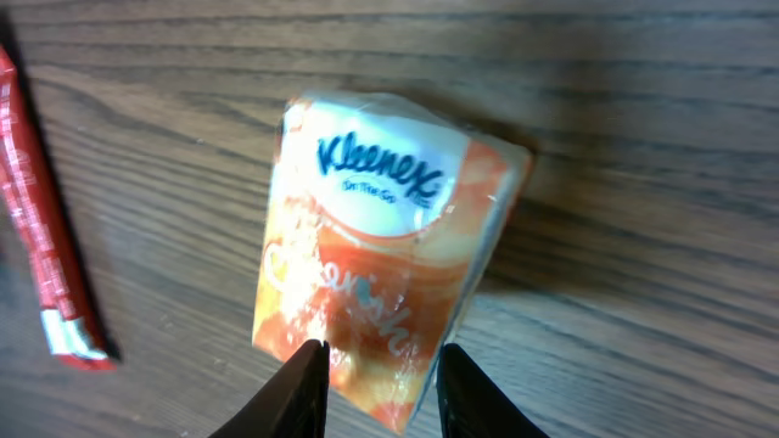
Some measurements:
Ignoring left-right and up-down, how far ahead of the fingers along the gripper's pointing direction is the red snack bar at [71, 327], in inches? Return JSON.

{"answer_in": 2.6}

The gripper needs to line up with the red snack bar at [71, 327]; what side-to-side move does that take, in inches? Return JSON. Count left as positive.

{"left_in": 5.5}

